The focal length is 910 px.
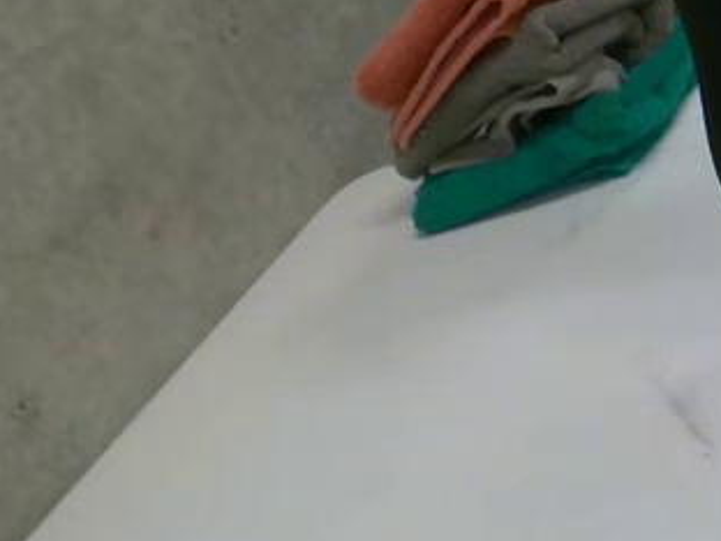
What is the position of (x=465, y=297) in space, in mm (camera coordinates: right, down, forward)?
(67, 16, 603)

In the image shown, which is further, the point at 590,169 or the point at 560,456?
the point at 590,169

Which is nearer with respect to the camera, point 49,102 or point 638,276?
point 638,276

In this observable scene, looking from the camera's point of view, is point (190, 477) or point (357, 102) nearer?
point (190, 477)

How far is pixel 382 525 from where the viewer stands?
0.455 meters

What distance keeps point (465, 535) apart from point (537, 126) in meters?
0.315

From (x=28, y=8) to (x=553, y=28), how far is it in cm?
46.6

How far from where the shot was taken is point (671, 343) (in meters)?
0.447

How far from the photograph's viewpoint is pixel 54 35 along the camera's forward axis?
787 millimetres

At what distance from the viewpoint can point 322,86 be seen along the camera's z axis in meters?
1.023

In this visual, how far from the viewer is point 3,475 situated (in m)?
0.697

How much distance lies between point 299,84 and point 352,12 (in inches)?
5.79

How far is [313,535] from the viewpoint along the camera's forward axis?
0.479 m

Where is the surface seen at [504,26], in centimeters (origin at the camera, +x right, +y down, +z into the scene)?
(9.5, -16.0, 59.2)

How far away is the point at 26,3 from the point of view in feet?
2.528

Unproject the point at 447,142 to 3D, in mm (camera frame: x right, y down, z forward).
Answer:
(65, -99, 696)

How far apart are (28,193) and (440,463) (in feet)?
1.482

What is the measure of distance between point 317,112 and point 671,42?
1.468 feet

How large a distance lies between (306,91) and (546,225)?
17.93 inches

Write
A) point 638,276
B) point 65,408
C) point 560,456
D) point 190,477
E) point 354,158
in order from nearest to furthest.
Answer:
point 560,456, point 638,276, point 190,477, point 65,408, point 354,158

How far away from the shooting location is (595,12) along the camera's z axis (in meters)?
0.609

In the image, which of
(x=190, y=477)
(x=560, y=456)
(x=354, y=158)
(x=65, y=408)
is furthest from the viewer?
(x=354, y=158)

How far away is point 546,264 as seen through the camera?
1.895ft
